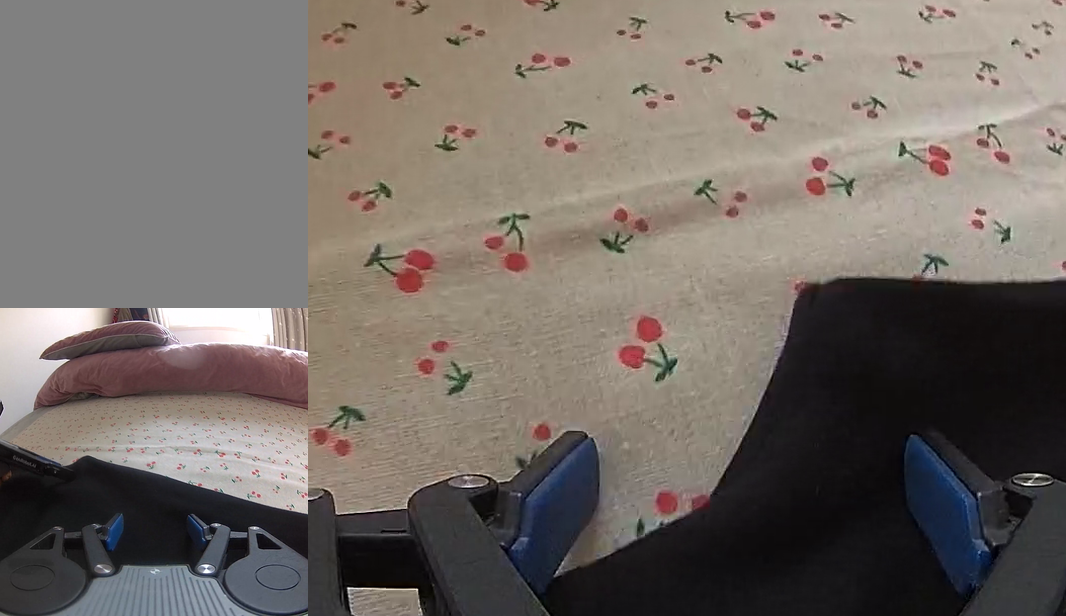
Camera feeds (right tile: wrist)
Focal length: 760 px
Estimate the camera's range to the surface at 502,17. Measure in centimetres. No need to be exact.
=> 24 centimetres
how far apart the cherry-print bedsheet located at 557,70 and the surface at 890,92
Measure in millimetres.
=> 110 millimetres
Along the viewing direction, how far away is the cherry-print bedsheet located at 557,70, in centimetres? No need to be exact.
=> 23 centimetres
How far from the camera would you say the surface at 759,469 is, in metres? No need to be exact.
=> 0.14 metres
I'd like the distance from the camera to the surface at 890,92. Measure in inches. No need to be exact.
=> 9 inches
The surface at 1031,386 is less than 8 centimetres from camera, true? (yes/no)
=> no
